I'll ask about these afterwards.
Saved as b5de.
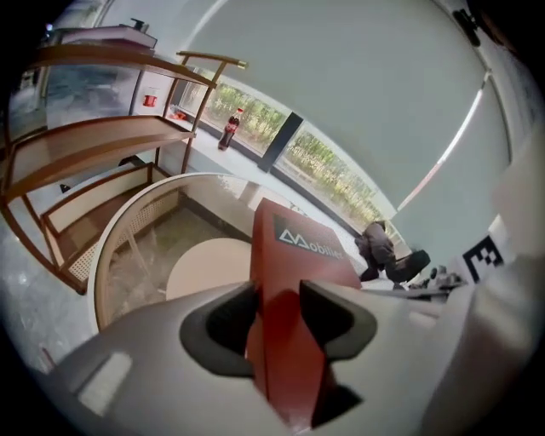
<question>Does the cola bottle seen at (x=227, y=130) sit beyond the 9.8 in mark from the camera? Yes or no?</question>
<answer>Yes.</answer>
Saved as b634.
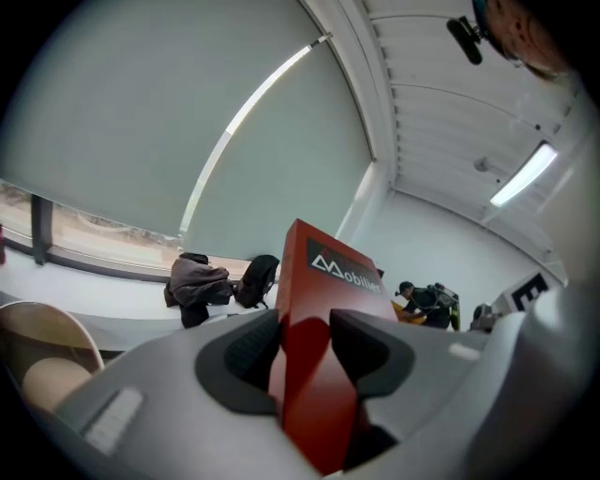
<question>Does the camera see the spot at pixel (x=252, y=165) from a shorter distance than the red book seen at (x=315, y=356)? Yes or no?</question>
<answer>No.</answer>
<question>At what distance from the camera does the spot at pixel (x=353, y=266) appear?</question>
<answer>6.3 in.</answer>
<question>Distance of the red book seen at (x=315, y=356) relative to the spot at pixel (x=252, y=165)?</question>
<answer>35.3 in.</answer>
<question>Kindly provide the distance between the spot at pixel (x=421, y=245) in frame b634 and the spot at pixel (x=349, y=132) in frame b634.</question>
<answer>91.9 in.</answer>
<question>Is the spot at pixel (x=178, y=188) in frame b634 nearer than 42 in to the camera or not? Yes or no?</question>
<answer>Yes.</answer>
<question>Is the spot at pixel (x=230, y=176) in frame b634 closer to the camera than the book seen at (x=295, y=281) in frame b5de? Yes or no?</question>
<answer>No.</answer>
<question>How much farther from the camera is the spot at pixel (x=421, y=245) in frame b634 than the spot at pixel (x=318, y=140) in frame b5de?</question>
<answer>60.3 in.</answer>
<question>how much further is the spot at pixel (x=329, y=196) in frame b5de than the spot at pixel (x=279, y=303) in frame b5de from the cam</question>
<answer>30.7 in.</answer>
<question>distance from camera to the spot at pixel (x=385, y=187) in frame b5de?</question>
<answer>23.7 in.</answer>
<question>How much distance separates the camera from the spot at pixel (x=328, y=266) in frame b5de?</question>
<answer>5.0 in.</answer>
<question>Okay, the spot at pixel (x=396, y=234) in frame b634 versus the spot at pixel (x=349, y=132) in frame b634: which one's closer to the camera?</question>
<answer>The spot at pixel (x=349, y=132) in frame b634.</answer>
